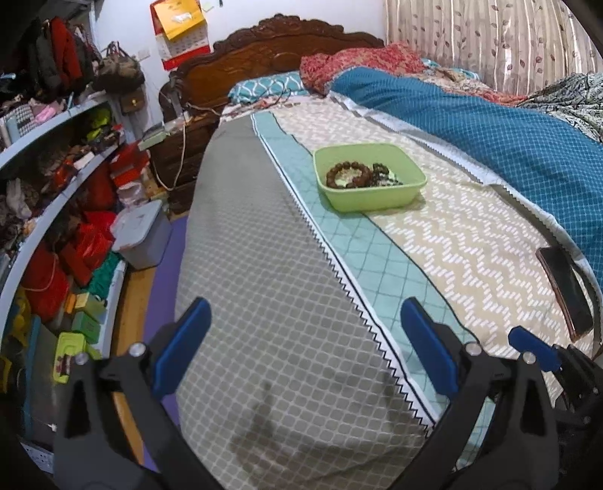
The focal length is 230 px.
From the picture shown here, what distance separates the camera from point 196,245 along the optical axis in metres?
0.336

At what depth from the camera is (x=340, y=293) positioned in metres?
0.243

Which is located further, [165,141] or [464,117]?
[165,141]

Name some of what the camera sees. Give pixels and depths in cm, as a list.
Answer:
- bed (264, 302): 24.9 cm
- square green plastic tub (371, 179): 38.4 cm

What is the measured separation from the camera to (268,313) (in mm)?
239

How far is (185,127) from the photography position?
1.090 m

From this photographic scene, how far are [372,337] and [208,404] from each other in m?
0.174

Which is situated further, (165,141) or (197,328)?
(165,141)

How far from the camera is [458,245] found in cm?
26.2

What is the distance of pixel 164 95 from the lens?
115.6 cm

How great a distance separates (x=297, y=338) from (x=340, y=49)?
189.4 centimetres

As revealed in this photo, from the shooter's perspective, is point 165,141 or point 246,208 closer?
point 246,208

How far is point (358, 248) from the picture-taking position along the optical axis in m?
0.286

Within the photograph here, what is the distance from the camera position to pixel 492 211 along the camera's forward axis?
0.300 meters

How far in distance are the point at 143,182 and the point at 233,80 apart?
0.908m

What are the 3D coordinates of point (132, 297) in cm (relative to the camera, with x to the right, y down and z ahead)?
(-89.0, 29.9, 93.7)

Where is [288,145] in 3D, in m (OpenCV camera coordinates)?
(-0.043, -0.250, 0.580)

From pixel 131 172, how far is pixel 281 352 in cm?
149.0
